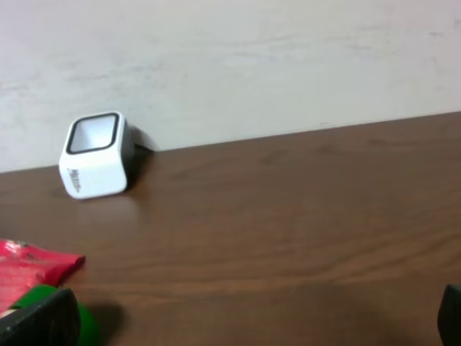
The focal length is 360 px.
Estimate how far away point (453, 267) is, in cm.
30.8
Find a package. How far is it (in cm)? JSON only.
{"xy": [10, 266], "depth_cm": 34.0}
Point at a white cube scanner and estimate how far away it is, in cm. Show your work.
Pixel: (98, 148)
Edges: (60, 161), (132, 149)
Size in pixels = √((132 − 60)² + (161 − 149)²) = 73 px
Actual size ≈ 10.1 cm
Depth = focal length × actual size ÷ size in pixels = 360 × 10.1 ÷ 73 = 49.8 cm
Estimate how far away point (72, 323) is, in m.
0.091
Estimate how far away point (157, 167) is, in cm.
56.9
